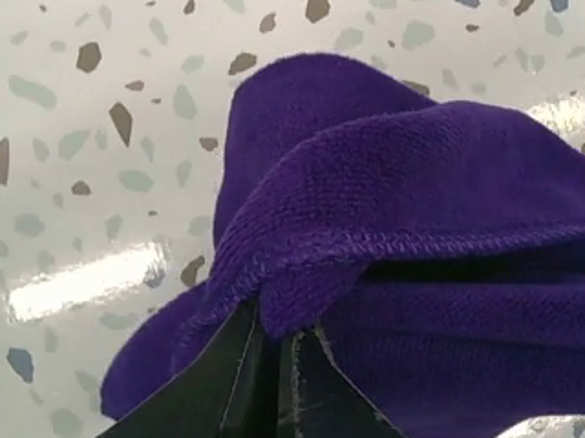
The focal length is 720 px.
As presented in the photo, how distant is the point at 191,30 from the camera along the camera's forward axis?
0.43m

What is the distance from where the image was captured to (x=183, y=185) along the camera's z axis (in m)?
0.42

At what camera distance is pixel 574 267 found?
180 millimetres

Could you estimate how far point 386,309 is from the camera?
0.14 meters

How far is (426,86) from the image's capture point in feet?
1.39

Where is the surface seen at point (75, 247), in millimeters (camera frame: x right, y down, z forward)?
(-124, 16, 414)

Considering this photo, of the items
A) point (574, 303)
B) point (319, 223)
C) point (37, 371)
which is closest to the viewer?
point (319, 223)

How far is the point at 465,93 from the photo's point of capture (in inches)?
16.61

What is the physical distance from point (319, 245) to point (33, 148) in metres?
0.34

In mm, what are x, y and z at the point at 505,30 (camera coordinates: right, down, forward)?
(130, -115, 426)

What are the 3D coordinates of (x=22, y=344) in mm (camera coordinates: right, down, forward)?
(-152, 71, 408)

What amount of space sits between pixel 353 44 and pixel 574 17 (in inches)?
5.42

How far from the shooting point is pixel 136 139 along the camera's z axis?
420 mm

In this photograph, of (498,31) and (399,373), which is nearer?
(399,373)

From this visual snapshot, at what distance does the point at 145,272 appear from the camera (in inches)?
16.23

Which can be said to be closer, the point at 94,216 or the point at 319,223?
the point at 319,223

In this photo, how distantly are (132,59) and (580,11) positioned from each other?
27.4 cm

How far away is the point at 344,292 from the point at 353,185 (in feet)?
0.07

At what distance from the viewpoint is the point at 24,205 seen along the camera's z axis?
416 mm

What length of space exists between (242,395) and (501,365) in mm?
74

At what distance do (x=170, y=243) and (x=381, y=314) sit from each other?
0.946 feet

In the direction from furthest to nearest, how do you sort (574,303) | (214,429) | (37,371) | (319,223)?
(37,371) > (574,303) > (319,223) > (214,429)

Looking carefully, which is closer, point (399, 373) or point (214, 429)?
point (214, 429)
